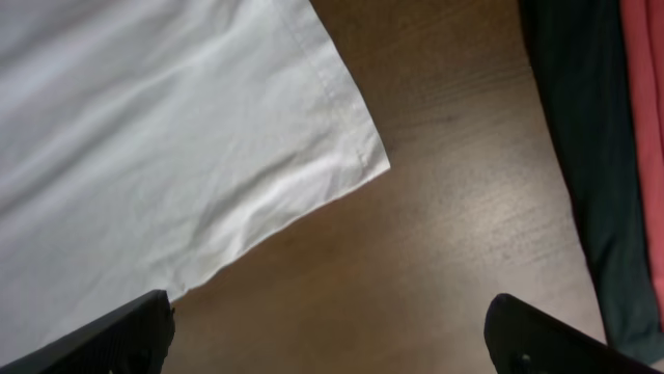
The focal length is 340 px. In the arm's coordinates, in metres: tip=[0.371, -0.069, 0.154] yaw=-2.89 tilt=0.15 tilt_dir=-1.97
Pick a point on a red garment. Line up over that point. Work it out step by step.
Red garment: pixel (646, 124)
Spot straight below the gripper: (309, 166)
Offset right in the picture ≈ 0.248 m
Offset up in the picture ≈ 0.032 m
Picture right, in the arm's axes = (cos(yaw), sin(yaw)) = (cos(-2.89), sin(-2.89)) = (-0.969, -0.249)
Picture up, in the arm's axes = (-sin(yaw), cos(yaw)) = (0.249, -0.969)
Move = offset right × picture right + offset up × picture up = 0.248 × (-0.969, -0.249) + 0.032 × (0.249, -0.969) = (-0.232, -0.093) m
Target = tip + move = (0.371, -0.069) + (-0.232, -0.093) = (0.139, -0.162) m
Length of the move = √((-0.232)² + (-0.093)²) = 0.250 m
Lined up to begin with (within 0.02 m)? 0.250 ≥ 0.02, so no
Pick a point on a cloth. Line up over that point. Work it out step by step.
Cloth: pixel (188, 130)
Spot straight below the gripper: (309, 166)
Offset right in the picture ≈ -0.085 m
Offset up in the picture ≈ 0.028 m
Picture right, in the arm's axes = (cos(yaw), sin(yaw)) = (cos(-2.89), sin(-2.89)) = (-0.969, -0.249)
Picture up, in the arm's axes = (-sin(yaw), cos(yaw)) = (0.249, -0.969)
Move = offset right × picture right + offset up × picture up = -0.085 × (-0.969, -0.249) + 0.028 × (0.249, -0.969) = (0.089, -0.006) m
Target = tip + move = (0.371, -0.069) + (0.089, -0.006) = (0.460, -0.075) m
Length of the move = √(0.089² + (-0.006)²) = 0.089 m
Lined up to begin with (within 0.02 m)? 0.089 ≥ 0.02, so no
